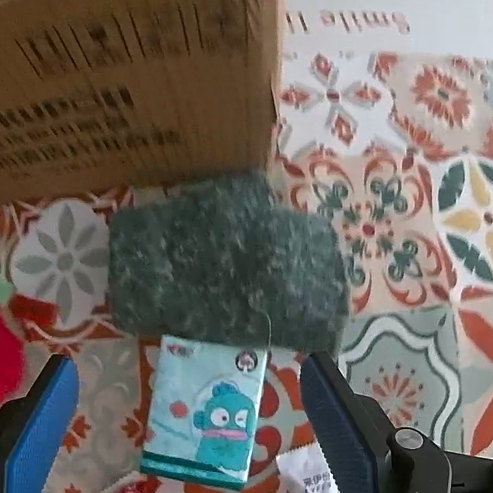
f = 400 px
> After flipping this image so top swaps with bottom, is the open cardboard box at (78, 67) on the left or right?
left
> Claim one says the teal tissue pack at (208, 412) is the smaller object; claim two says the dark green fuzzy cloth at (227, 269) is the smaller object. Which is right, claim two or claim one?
claim one
